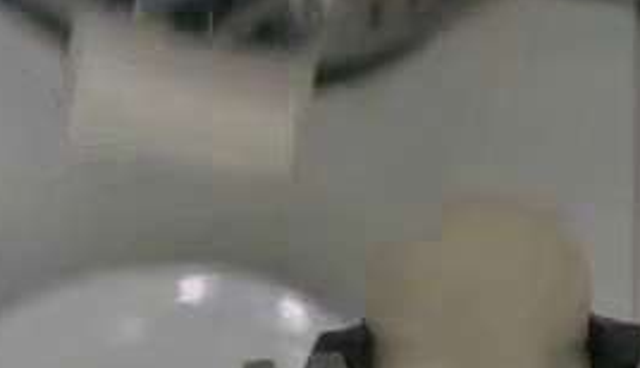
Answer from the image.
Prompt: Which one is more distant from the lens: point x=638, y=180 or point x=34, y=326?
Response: Point x=638, y=180

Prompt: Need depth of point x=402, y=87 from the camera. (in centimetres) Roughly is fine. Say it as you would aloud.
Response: Fifty-two centimetres

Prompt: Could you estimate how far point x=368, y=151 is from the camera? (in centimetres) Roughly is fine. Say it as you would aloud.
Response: Fifty-one centimetres

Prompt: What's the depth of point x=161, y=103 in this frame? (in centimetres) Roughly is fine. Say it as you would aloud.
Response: Twenty-nine centimetres

